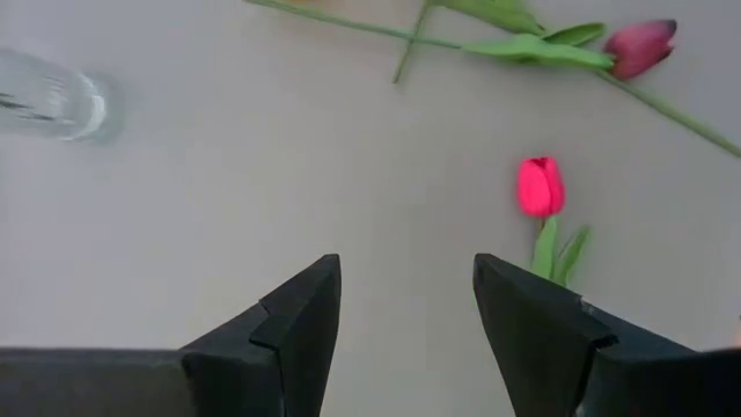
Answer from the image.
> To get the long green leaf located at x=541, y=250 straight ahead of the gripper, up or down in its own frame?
Down
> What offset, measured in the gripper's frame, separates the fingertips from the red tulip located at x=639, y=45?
Right 18.1 cm, then up 7.7 cm, then forward 19.6 cm
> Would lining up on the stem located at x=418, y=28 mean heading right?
Yes
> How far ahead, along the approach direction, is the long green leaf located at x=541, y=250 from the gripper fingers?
Approx. 17.2 cm
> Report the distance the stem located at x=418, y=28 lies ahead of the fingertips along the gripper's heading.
Approx. 24.1 cm
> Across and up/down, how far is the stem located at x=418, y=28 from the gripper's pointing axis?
Right 2.6 cm, then up 9.2 cm
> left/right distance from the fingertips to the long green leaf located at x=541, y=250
Right 12.2 cm
